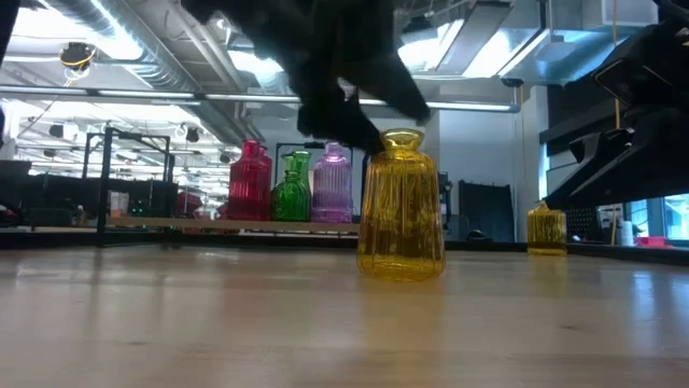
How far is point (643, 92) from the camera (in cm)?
27.1
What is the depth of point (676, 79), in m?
0.245
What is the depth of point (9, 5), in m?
0.383
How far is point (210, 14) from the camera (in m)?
0.312
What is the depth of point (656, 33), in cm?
23.9
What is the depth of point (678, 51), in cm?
23.1
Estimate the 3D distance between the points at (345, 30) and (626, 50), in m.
0.208
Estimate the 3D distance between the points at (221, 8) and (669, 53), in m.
0.329
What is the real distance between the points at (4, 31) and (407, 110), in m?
0.455
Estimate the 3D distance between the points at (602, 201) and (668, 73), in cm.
10.0
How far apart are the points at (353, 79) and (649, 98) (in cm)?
23.2
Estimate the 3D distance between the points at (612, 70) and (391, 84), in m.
0.182
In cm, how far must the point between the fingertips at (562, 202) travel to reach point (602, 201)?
2.8
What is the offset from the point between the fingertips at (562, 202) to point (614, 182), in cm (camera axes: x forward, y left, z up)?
-2.8, -1.9, 1.4
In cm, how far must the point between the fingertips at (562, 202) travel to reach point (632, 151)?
5.5
